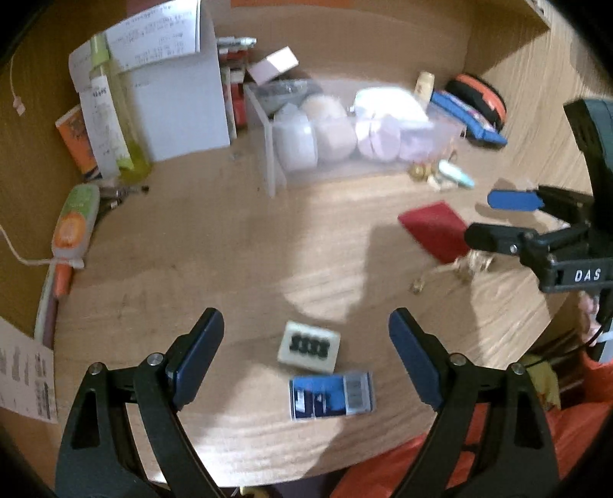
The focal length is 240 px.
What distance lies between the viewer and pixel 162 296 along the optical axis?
158 millimetres

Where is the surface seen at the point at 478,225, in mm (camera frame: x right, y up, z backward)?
(114, 16, -125)

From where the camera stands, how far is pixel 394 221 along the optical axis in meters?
0.21

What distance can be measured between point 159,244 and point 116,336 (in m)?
0.09

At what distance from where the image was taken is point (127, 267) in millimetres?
171

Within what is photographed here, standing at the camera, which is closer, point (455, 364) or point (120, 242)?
point (455, 364)

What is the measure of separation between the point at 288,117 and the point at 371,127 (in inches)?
3.11

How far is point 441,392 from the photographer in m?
0.05

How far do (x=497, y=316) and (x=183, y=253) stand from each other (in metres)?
0.28

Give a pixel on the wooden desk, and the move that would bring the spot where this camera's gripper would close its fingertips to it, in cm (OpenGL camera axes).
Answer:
[230, 268], offset (-5.9, 1.9, -4.6)

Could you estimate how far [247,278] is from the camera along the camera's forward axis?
17.2 centimetres

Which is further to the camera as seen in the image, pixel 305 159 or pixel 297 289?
pixel 305 159

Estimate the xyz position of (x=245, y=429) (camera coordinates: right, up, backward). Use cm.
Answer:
(-3.7, -11.0, -10.8)

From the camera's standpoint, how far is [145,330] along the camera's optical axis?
140 mm

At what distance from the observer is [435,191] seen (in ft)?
0.81

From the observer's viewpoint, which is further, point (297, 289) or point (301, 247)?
point (301, 247)

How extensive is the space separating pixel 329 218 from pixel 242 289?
0.10 m

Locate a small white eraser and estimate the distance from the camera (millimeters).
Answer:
(308, 346), 128 millimeters

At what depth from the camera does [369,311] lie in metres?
0.16
